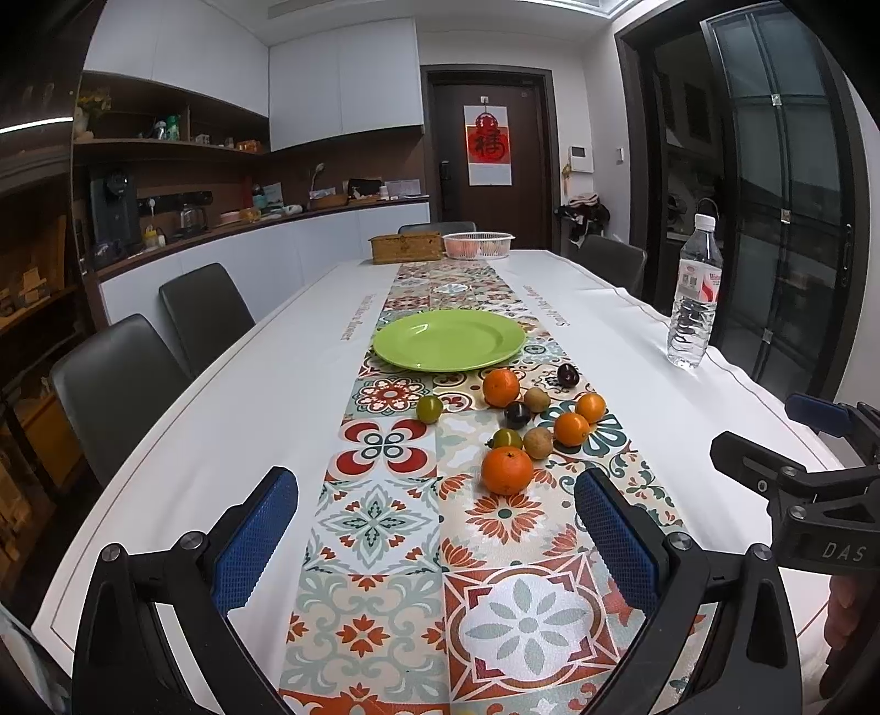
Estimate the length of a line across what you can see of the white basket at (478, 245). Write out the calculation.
Actual span ≈ 23.8 cm
Edges: (444, 246), (510, 246)
Apparent span = 510 - 444 = 66 px
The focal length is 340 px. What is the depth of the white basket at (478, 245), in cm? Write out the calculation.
Depth = focal length * actual span / apparent span = 340 * 23.8 / 66 = 122.6 cm
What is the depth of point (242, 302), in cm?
115.7
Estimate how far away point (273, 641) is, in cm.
14.4
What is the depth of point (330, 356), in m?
0.506
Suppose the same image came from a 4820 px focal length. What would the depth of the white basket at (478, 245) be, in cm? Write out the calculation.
Depth = focal length * actual span / apparent span = 4820 * 23.8 / 66 = 1738.1 cm
